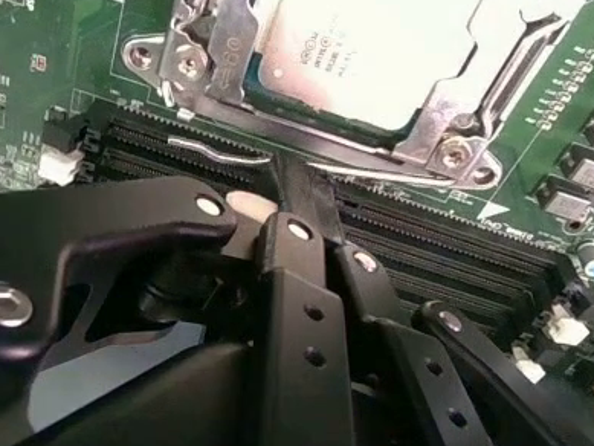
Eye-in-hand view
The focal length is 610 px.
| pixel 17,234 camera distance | 78 millimeters |
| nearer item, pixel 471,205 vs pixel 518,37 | pixel 518,37 |
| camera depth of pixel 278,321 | 86 millimeters |
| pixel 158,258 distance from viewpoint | 103 millimeters |
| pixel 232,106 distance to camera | 155 millimeters |
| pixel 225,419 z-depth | 75 millimeters |
